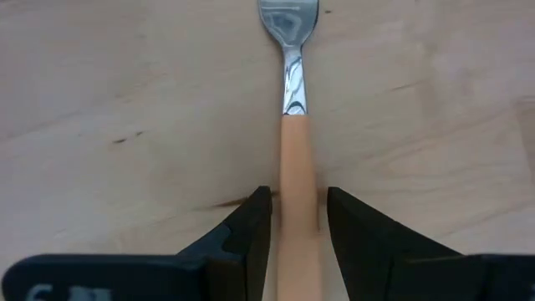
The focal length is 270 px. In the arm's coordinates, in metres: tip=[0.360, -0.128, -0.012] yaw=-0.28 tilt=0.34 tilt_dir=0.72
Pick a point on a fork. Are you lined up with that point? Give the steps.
Fork: at (298, 150)
Going straight down, the gripper lands at: (295, 200)
Error right in the picture: about 0.000 m
Error up in the picture: about 0.020 m
Picture right, in the arm's axes = (cos(yaw), sin(yaw)) = (cos(-0.28), sin(-0.28)) = (0.961, -0.276)
Picture up, in the arm's axes = (-sin(yaw), cos(yaw)) = (0.276, 0.961)
Move = error right * picture right + error up * picture up = 0.000 * (0.961, -0.276) + 0.020 * (0.276, 0.961) = (0.006, 0.019) m
New position = tip + move = (0.360, -0.128) + (0.006, 0.019) = (0.366, -0.109) m
Length of the move = sqrt(0.006^2 + 0.019^2) = 0.01992 m
Lined up (within 0.02 m)? 0.01992 < 0.02, so yes
